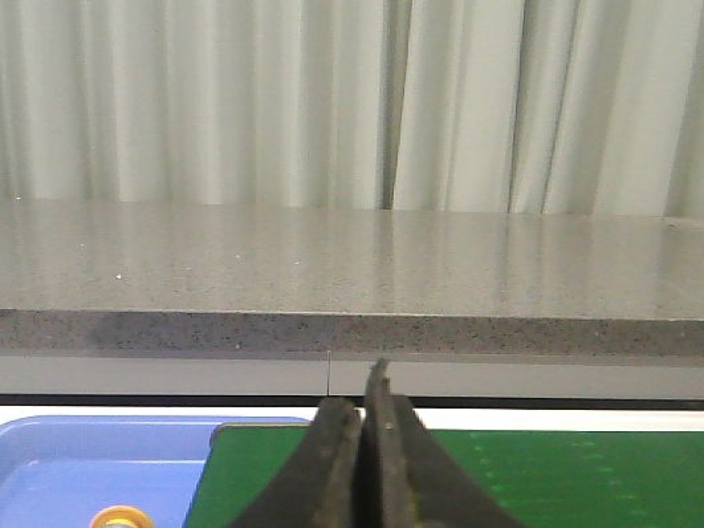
- depth reading for the green conveyor belt: 366 millimetres
- left/right shift for the blue tray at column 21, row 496: left: 235 millimetres
- the green conveyor belt lateral position vs fingertips: right: 182 millimetres
- fingertip plane to the blue tray: 290 millimetres
